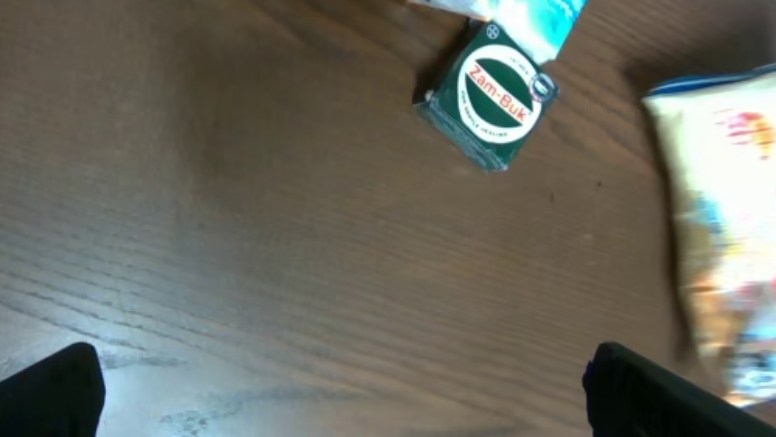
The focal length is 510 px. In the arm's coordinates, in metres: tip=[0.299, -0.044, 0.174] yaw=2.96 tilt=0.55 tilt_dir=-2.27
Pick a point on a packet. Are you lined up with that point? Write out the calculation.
Packet: pixel (745, 123)
Where the gripper would land: (237, 262)
Gap right in the image ≈ 0.303 m
Gap up in the image ≈ 0.082 m
Image right, in the arm's axes = (cos(yaw), sin(yaw)) = (cos(2.96), sin(2.96)) = (-0.984, 0.181)
Image up, in the arm's axes = (-sin(yaw), cos(yaw)) = (-0.181, -0.984)
Move = gap right × image right + gap up × image up = 0.303 × (-0.984, 0.181) + 0.082 × (-0.181, -0.984) = (-0.313, -0.026) m
Target = tip + move = (0.299, -0.044) + (-0.313, -0.026) = (-0.014, -0.070) m
Length of the move = √((-0.313)² + (-0.026)²) = 0.314 m
Lined up (within 0.02 m)? 0.314 ≥ 0.02, so no
